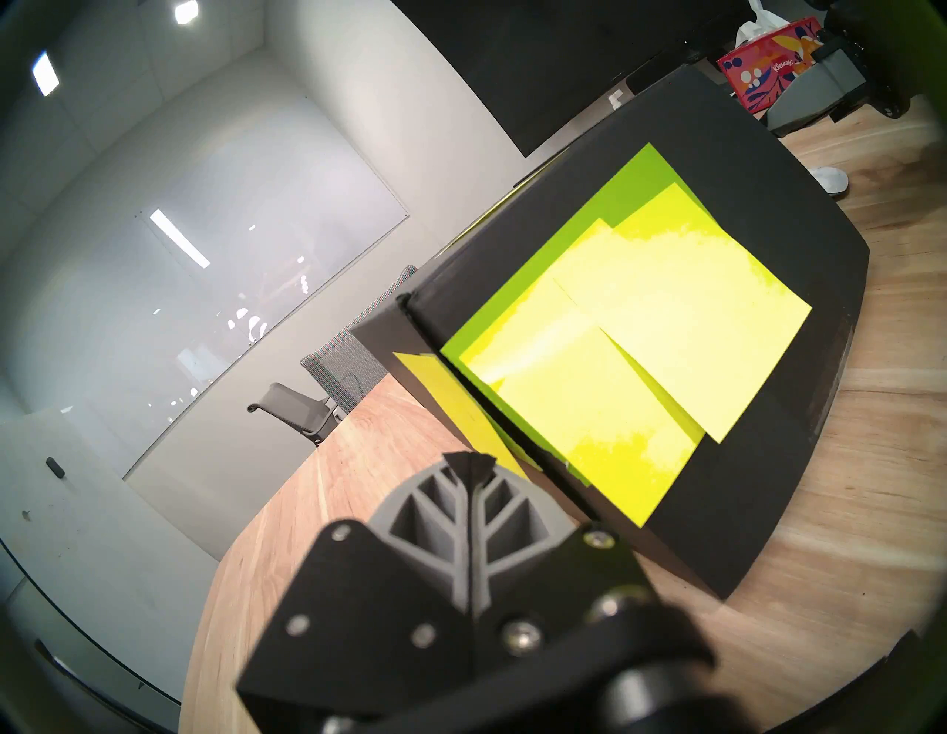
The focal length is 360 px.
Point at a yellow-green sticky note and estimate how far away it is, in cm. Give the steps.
Position in the image: (698, 312)
Endpoints: (613, 230), (766, 377)
Span in the image = sqrt((766 - 613)**2 + (377 - 230)**2) = 212 px
Real span ~ 7.4 cm
Distance from the camera = focal length * real span / span in the image = 360 * 7.4 / 212 = 12.6 cm
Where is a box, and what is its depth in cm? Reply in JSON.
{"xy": [725, 503], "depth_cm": 11.2}
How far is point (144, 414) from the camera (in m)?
2.026
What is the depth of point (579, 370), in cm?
11.2
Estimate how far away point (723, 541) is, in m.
0.110
